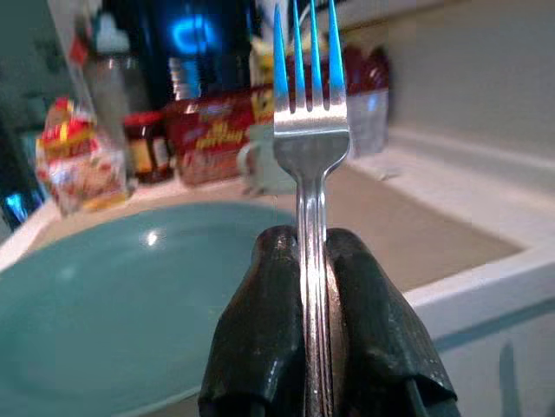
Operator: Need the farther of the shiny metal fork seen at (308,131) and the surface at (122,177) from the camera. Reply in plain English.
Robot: From the camera's viewpoint, the farther of the shiny metal fork seen at (308,131) and the surface at (122,177) is the surface at (122,177).
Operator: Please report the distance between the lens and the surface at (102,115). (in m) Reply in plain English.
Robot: The z-distance from the camera to the surface at (102,115) is 0.582 m.
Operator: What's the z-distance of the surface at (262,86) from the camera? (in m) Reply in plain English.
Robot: In this image, the depth of the surface at (262,86) is roughly 0.539 m.
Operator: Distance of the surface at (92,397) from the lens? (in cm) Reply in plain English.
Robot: In camera coordinates, the surface at (92,397) has a depth of 16.7 cm.
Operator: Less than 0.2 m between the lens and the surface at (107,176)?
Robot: No.
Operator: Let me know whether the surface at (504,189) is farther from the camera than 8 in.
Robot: Yes.
